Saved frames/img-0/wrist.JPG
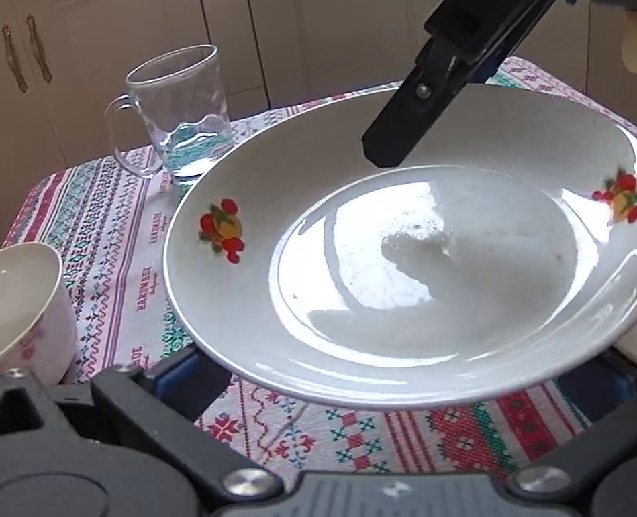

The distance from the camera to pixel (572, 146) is eighteen centimetres.
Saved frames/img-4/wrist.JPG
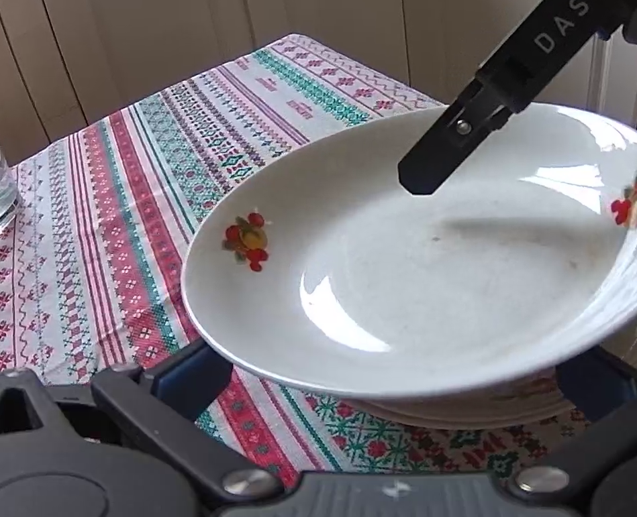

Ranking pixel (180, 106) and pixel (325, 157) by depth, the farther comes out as pixel (180, 106).
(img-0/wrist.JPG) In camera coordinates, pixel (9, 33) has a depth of seventy-seven centimetres.
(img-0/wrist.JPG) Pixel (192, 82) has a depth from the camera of thirty-five centimetres.
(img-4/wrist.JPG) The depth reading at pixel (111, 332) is twenty-five centimetres.
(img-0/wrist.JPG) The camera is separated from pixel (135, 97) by thirty-six centimetres.
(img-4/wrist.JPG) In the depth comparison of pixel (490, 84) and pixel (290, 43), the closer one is pixel (490, 84).
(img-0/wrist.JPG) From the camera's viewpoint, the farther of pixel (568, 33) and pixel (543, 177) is pixel (568, 33).
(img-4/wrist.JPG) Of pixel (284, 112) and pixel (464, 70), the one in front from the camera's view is pixel (284, 112).
